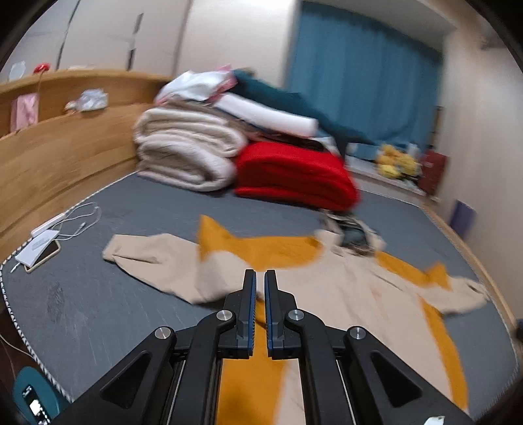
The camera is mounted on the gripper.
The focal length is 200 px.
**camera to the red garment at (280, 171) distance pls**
81.3 cm

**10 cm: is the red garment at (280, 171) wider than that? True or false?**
True

